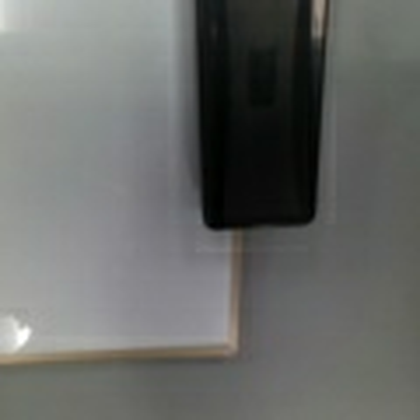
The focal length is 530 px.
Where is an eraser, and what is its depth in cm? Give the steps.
Location: (257, 113)
Opposite edges: (201, 113), (320, 113)
Size in pixels = 320 - 201 = 119 px
Actual size ≈ 4.7 cm
Depth = focal length * actual size / size in pixels = 530 * 4.7 / 119 = 20.9 cm
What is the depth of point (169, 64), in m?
0.235
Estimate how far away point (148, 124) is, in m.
0.241
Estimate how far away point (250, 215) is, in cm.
22.3
